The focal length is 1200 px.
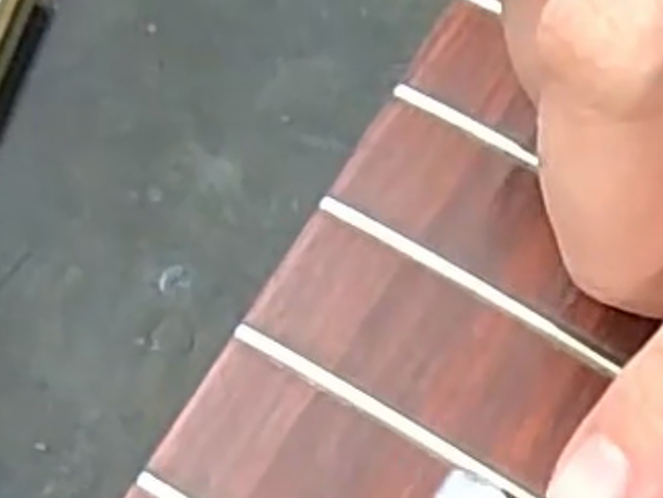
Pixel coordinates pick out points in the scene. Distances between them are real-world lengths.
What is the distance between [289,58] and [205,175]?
34mm

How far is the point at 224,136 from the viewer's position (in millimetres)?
263

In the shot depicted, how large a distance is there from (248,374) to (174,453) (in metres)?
0.016

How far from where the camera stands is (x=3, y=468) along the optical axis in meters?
0.229

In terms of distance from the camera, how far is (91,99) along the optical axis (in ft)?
0.867

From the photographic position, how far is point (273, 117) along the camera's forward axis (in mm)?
265

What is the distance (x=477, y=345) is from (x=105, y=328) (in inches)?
3.80

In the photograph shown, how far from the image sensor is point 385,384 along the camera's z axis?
170 mm

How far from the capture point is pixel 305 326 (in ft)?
0.568

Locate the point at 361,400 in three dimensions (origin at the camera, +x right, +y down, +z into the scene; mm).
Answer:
(4, 21, 168)

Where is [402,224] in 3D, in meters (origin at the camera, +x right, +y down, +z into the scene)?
(0.010, -0.003, 0.180)

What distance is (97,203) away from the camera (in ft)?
0.833

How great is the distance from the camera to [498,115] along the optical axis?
18.8 cm

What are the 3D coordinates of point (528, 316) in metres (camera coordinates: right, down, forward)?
(0.028, 0.010, 0.175)

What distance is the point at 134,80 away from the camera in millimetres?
267

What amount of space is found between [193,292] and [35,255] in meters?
0.034

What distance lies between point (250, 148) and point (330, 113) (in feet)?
0.064

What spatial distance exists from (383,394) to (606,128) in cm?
5.0
